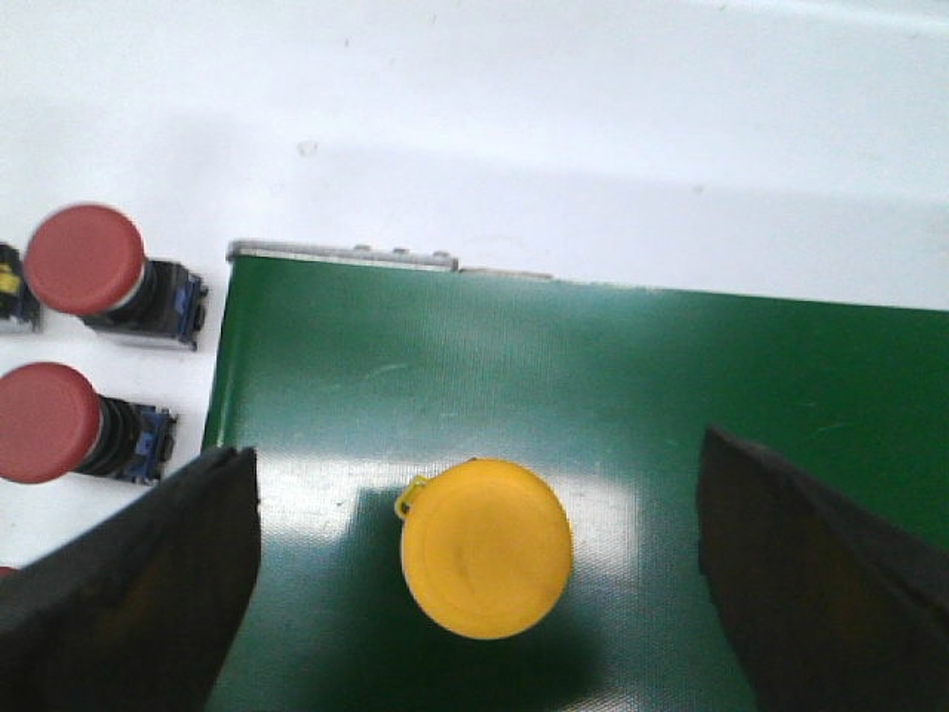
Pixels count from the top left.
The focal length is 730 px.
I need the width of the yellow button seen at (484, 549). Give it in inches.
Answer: 1.4 in.
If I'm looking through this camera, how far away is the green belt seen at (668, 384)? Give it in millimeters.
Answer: 241 mm.
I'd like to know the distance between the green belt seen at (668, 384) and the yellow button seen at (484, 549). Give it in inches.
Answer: 4.7 in.
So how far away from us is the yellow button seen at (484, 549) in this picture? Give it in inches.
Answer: 5.6 in.
